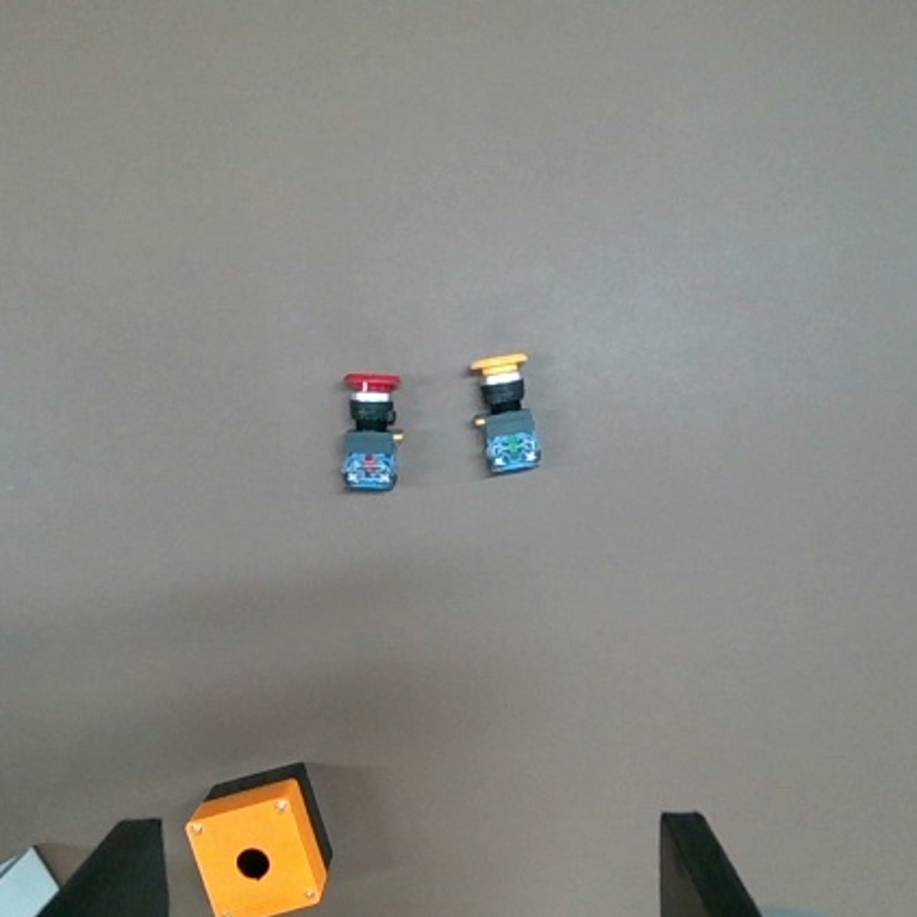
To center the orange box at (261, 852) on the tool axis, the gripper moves 12.4cm left and 20.4cm down.
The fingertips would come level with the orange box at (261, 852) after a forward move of 37.7cm.
